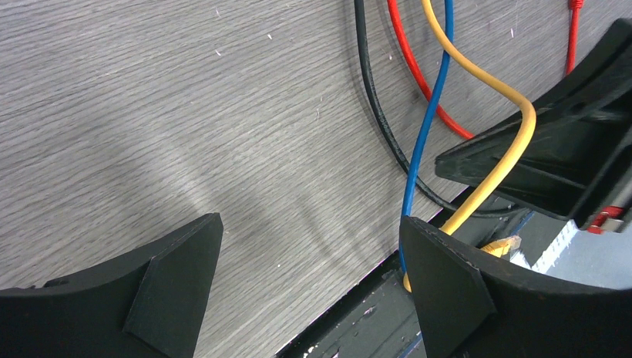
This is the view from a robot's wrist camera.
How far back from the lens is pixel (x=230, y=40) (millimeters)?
192 mm
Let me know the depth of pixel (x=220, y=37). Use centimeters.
19.0 cm
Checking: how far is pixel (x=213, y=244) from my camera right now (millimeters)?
139 mm
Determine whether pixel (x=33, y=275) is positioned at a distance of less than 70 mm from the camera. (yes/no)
no
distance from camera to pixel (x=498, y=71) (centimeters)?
30.9 cm
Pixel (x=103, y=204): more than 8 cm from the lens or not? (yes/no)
yes
